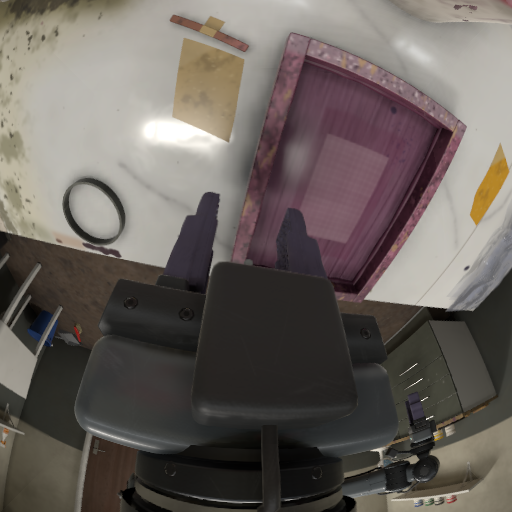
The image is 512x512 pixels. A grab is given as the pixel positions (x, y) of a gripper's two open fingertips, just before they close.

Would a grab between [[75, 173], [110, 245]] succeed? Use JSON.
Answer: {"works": true}

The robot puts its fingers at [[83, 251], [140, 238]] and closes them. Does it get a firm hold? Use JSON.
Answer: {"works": false, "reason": "slips"}

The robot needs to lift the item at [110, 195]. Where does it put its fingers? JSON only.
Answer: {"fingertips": [[66, 180], [122, 241]]}

